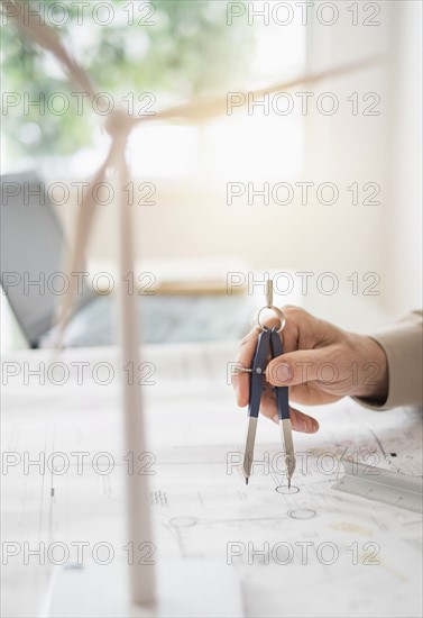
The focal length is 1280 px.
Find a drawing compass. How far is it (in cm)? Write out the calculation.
Pixel: (257, 388)
Edge pixels: (268, 280), (288, 487)
Apparent span = √((288 − 268)² + (487 − 280)²) = 208 px
Physical span ≈ 16.5 cm
Depth = focal length × physical span / apparent span = 1280 × 16.5 / 208 = 101.5 cm
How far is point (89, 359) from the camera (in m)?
1.435
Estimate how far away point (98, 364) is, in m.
1.416
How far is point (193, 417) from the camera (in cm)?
118.7
